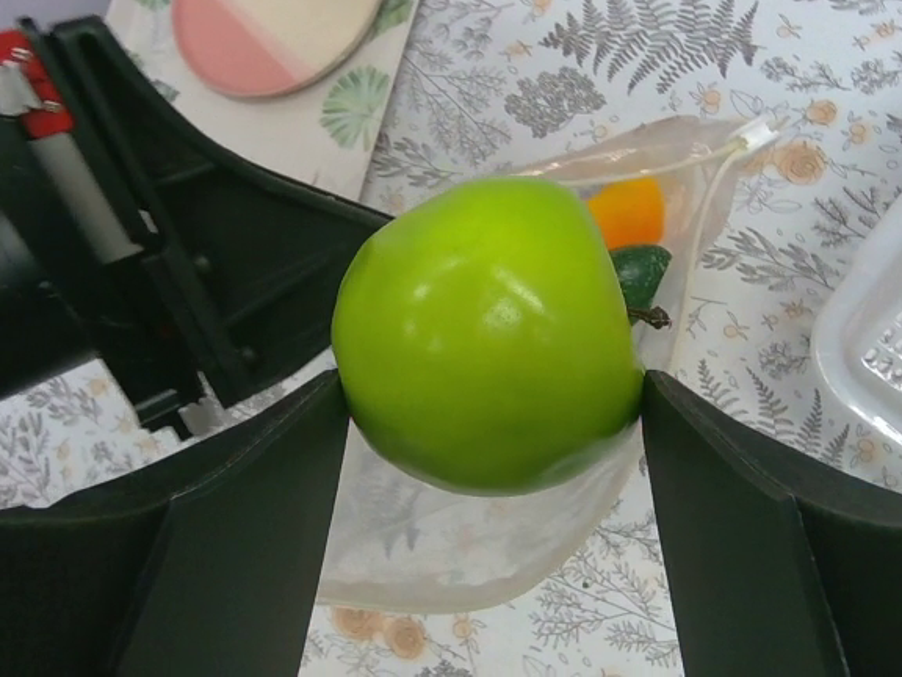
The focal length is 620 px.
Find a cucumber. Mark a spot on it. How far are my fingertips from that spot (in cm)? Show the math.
Where the fingertips would meet: pixel (495, 387), depth ~ 14.9 cm
Cucumber: pixel (642, 265), depth ~ 29.5 cm
Forward = object depth - fingertip depth = 29.5 - 14.9 = 14.6 cm
Right of the fingertips ~ 6.9 cm
Down from the fingertips ~ -3.9 cm
Distance = sqrt(forward**2 + right**2 + down**2) = sqrt(14.6**2 + 6.9**2 + (-3.9)**2) = 16.6 cm
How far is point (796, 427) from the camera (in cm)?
39.1
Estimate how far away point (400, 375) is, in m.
0.129
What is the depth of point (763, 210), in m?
0.416
